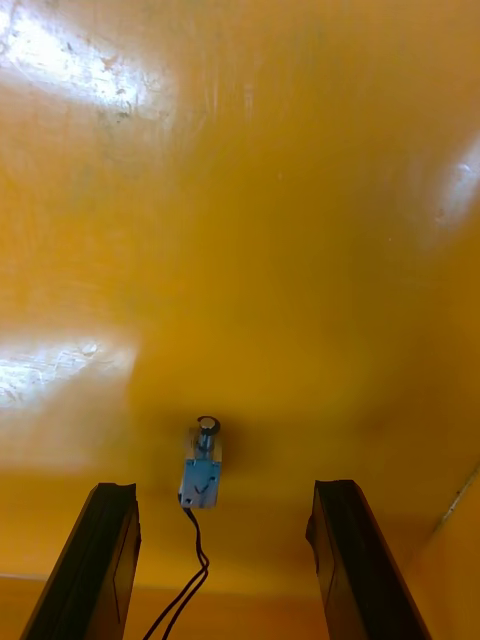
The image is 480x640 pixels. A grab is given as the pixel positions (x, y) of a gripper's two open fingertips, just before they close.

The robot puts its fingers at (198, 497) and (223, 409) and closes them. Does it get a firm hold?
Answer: Yes

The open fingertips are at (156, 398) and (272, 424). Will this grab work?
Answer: No

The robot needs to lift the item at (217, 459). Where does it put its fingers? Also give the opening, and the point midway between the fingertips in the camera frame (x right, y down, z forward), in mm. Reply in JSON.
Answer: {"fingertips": [[144, 443], [255, 463]], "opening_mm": 33, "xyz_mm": [-8, 41, 113]}

